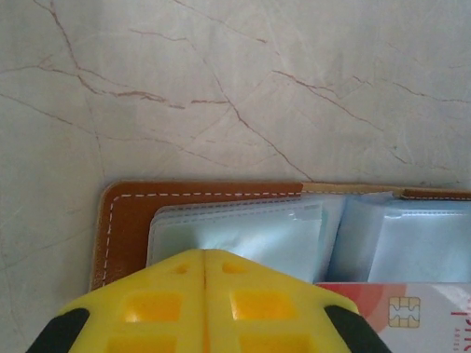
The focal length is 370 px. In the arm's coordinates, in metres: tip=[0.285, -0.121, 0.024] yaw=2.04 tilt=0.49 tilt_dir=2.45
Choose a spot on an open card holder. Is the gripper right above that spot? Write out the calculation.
Open card holder: at (118, 218)
Going straight down, the gripper lands at: (190, 251)
Gap right in the image ≈ -0.020 m
Gap up in the image ≈ 0.016 m
Image right, in the arm's axes = (cos(yaw), sin(yaw)) = (cos(2.04), sin(2.04)) = (-0.452, 0.892)
Image up, in the arm's axes = (-sin(yaw), cos(yaw)) = (-0.892, -0.452)
Move = gap right · image right + gap up · image up = -0.020 · (-0.452, 0.892) + 0.016 · (-0.892, -0.452) = (-0.005, -0.025) m
New position = tip + move = (0.285, -0.121) + (-0.005, -0.025) = (0.280, -0.146) m
Length of the move = √((-0.005)² + (-0.025)²) = 0.025 m
Lined up (within 0.02 m)? 0.025 ≥ 0.02, so no
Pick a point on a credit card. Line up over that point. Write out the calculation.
Credit card: at (431, 311)
Going straight down, the gripper lands at: (190, 251)
Gap right in the image ≈ 0.061 m
Gap up in the image ≈ -0.020 m
Image right, in the arm's axes = (cos(yaw), sin(yaw)) = (cos(2.04), sin(2.04)) = (-0.452, 0.892)
Image up, in the arm's axes = (-sin(yaw), cos(yaw)) = (-0.892, -0.452)
Move = gap right · image right + gap up · image up = 0.061 · (-0.452, 0.892) + (-0.020) · (-0.892, -0.452) = (-0.010, 0.063) m
New position = tip + move = (0.285, -0.121) + (-0.010, 0.063) = (0.275, -0.058) m
Length of the move = √((-0.010)² + 0.063²) = 0.064 m
Lined up before moving (within 0.02 m)? 0.064 ≥ 0.02, so no
